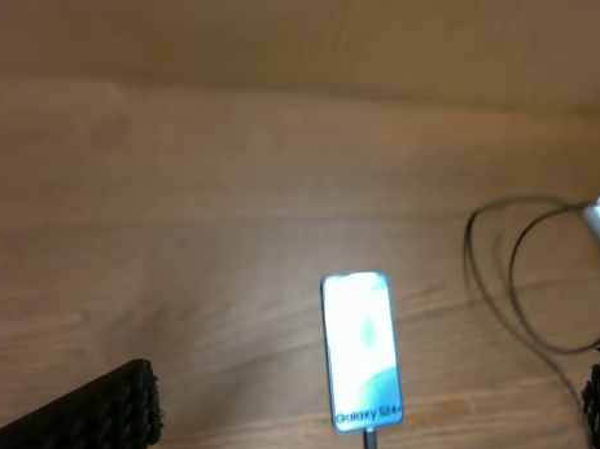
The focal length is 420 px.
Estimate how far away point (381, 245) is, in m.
0.50
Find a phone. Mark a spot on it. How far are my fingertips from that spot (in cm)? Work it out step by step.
Where the fingertips would meet: pixel (357, 382), depth ~ 9.5 cm
Phone: pixel (358, 317), depth ~ 45.6 cm
Forward = object depth - fingertip depth = 45.6 - 9.5 = 36.1 cm
Right of the fingertips ~ -0.2 cm
Down from the fingertips ~ 5.7 cm
Total distance = sqrt(forward**2 + right**2 + down**2) = sqrt(36.1**2 + (-0.2)**2 + 5.7**2) = 36.5 cm
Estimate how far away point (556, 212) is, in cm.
58.3
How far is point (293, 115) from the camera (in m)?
0.51
